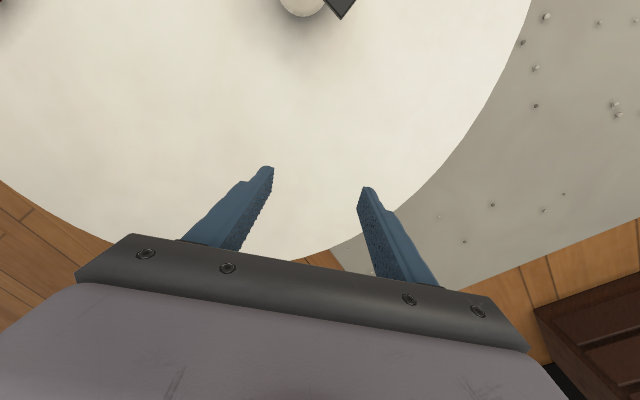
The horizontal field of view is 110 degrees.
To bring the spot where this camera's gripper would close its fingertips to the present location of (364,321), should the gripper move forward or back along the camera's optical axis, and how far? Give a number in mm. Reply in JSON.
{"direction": "back", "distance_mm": 145}

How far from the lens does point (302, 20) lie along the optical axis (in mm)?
380

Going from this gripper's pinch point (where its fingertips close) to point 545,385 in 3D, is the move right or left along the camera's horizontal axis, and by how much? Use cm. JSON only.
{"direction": "right", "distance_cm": 5.9}

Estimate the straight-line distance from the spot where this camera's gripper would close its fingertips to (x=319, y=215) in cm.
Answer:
32.7

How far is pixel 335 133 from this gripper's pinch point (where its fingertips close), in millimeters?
278

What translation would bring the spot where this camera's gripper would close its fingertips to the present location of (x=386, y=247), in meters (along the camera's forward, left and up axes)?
(-0.080, -0.040, -0.037)

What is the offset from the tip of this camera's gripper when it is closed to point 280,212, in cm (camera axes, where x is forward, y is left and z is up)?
(32.2, 8.9, -3.9)

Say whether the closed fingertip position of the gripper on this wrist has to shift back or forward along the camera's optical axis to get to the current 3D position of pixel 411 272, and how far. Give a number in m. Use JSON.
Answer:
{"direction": "back", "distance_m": 0.104}

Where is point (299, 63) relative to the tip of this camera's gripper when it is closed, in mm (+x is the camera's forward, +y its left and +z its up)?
(197, 34, 233)

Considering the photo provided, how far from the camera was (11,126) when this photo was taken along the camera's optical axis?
17.93 inches

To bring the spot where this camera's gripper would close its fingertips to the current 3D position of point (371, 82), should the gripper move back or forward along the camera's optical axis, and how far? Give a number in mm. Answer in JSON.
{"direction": "forward", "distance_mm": 209}

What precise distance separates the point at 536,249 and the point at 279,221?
1.291 m

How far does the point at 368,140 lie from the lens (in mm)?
460

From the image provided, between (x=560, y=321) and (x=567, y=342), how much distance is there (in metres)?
0.096

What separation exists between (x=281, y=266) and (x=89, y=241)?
5.153 feet

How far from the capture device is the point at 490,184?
96.6 centimetres

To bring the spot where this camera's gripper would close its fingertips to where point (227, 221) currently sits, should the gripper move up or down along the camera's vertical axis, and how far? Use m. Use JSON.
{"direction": "down", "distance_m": 0.021}

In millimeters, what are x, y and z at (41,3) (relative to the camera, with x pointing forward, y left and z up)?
(374, 459, 324)

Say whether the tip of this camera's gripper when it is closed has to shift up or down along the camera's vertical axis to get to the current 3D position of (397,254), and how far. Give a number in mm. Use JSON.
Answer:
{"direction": "down", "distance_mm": 38}

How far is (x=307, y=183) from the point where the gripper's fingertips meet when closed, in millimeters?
294
